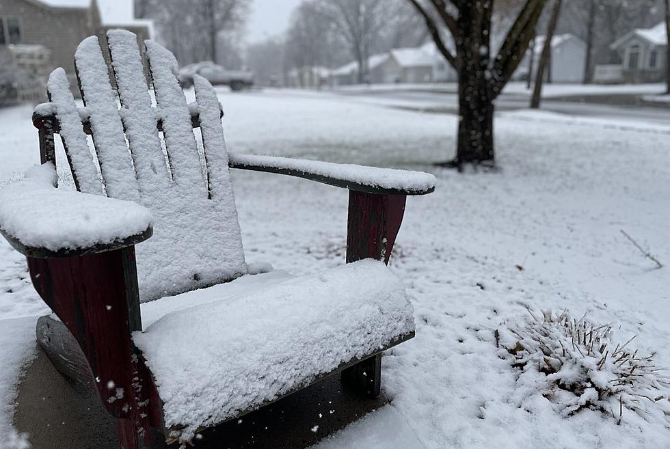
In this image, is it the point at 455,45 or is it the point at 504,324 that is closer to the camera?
the point at 504,324

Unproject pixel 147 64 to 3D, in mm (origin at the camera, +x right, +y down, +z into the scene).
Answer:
(-710, -605, 1861)

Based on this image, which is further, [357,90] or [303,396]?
[357,90]

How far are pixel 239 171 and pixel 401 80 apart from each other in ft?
163

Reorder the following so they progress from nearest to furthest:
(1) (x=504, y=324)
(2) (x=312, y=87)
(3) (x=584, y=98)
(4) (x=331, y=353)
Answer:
(4) (x=331, y=353)
(1) (x=504, y=324)
(3) (x=584, y=98)
(2) (x=312, y=87)

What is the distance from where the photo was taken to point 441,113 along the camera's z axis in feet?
45.4

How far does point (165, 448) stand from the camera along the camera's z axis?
4.66ft

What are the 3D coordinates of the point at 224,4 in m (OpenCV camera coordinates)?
(-7.85, -15.65, 35.00)

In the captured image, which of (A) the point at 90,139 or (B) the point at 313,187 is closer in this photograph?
(A) the point at 90,139

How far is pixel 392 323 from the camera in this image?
1444 mm

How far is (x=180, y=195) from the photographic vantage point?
71.1 inches

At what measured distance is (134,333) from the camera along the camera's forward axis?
1.13 meters

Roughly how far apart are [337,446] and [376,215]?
69cm

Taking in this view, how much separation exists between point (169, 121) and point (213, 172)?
0.25 metres

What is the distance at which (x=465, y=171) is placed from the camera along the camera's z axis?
600 centimetres

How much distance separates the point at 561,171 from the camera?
612 centimetres

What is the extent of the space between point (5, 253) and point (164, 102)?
168 centimetres

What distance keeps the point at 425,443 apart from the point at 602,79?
41219 mm

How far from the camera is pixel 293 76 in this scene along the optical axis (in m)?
53.8

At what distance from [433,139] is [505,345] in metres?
7.22

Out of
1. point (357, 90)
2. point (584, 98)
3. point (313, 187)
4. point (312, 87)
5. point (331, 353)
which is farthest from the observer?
point (312, 87)

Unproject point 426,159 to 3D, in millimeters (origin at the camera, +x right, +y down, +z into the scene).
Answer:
(1282, -905, 6863)

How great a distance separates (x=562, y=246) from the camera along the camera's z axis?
3510 millimetres
